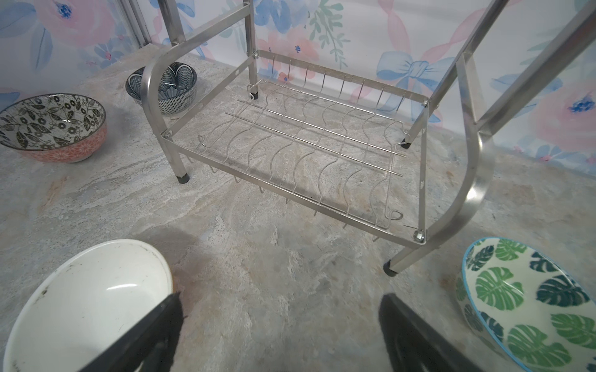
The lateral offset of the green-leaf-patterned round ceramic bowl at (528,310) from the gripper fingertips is 27 cm to the right.
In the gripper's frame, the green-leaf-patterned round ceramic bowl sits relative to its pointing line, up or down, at 13 cm down.
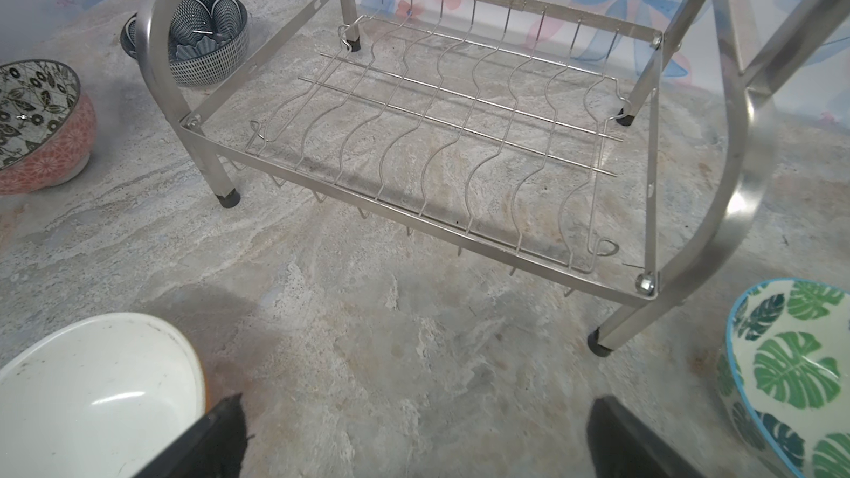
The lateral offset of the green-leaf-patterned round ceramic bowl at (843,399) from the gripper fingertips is 26 cm to the right.
